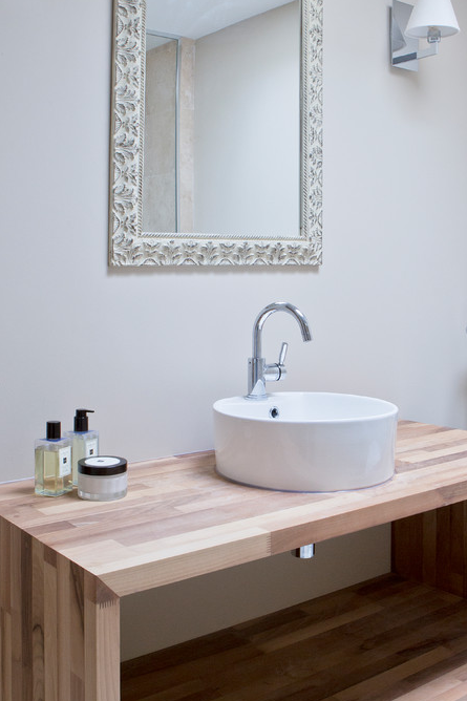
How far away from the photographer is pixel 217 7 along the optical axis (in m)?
1.86

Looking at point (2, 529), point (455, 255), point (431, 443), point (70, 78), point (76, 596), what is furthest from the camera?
point (455, 255)

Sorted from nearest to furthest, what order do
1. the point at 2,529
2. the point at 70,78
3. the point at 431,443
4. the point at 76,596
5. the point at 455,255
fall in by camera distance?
the point at 76,596
the point at 2,529
the point at 70,78
the point at 431,443
the point at 455,255

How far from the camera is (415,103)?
2.35 meters

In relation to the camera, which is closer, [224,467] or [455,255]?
[224,467]

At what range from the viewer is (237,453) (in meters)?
1.62

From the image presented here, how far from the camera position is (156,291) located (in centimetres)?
183

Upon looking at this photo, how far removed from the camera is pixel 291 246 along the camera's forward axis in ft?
6.69

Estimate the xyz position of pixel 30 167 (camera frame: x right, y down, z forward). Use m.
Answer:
(-0.41, -0.37, 1.62)

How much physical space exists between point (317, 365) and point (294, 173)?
0.52 m

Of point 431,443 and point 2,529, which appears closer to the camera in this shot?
point 2,529

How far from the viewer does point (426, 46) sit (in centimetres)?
229

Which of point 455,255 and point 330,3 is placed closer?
point 330,3

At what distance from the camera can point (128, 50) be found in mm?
1716

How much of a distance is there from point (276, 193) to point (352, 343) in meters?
0.50

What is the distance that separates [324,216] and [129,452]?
0.83 meters

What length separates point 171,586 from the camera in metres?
1.90

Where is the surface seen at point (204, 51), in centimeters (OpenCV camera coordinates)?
(-7, -71, 184)

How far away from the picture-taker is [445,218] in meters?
2.47

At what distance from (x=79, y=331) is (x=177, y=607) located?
712mm

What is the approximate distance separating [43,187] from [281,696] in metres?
1.16

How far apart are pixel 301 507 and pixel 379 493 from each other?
18 cm

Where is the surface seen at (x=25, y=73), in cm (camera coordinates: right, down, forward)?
(-42, -56, 160)
